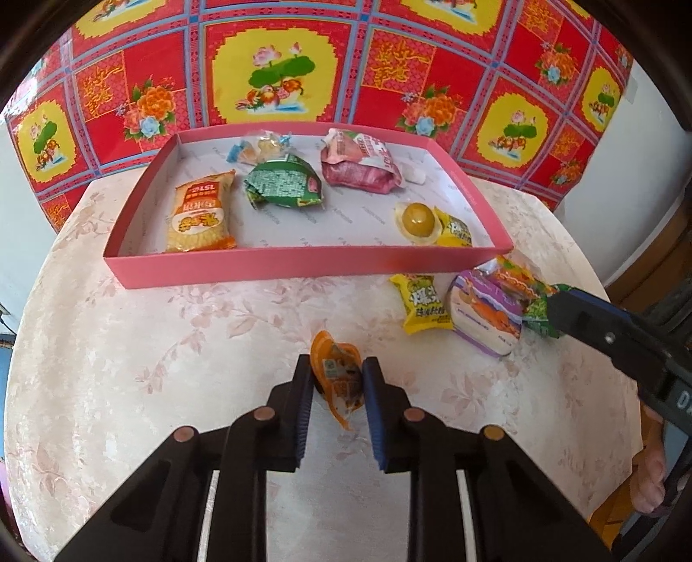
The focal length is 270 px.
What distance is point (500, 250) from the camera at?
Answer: From the viewpoint of this photo, point (500, 250) is 16.7 centimeters away.
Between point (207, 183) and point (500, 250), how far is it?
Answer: In the real scene, point (500, 250) and point (207, 183) are separated by 22.2 centimeters, point to point.
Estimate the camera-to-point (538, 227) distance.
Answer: The distance from the camera to point (538, 227) is 25.1 centimeters.
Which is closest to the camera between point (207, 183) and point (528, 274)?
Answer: Between point (528, 274) and point (207, 183), the nearer to the camera turns out to be point (528, 274).
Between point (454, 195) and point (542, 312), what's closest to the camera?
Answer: Between point (454, 195) and point (542, 312), the lens is nearest to point (542, 312).
